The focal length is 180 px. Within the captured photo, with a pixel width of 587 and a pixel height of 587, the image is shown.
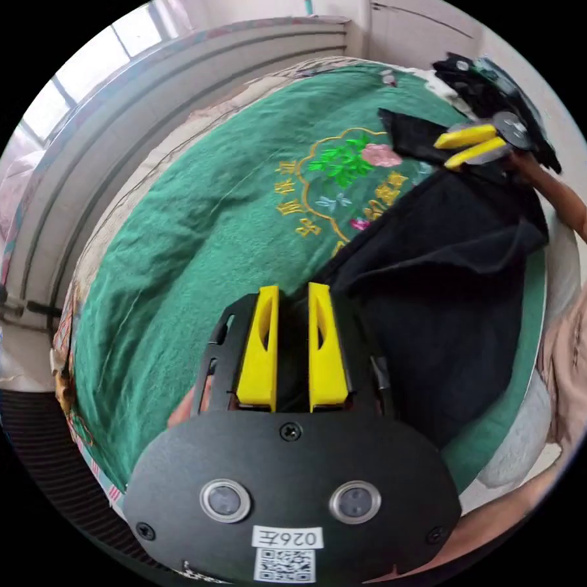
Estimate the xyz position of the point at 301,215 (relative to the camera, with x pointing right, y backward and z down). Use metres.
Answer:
(0.009, -0.211, -0.095)

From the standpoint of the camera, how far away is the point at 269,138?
0.777ft

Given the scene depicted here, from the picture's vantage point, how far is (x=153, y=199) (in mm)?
234

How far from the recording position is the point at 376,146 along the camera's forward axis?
0.722ft

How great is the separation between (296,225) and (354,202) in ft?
0.27

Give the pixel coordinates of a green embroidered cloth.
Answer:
[197,234]

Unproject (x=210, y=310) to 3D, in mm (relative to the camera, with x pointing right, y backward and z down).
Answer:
(-94, -195, 19)

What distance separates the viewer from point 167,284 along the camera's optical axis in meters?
0.22

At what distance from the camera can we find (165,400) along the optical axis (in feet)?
0.60

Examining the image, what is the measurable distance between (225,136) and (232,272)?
0.867ft

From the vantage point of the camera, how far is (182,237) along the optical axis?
8.75 inches

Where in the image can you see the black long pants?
[451, 279]

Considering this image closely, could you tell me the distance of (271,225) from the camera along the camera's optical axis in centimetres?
21.2

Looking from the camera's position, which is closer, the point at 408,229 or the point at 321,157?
the point at 408,229

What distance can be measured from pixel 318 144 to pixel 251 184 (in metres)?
0.13

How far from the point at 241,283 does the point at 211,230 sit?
0.319 ft

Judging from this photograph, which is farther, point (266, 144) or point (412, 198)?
point (266, 144)

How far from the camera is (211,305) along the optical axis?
197mm
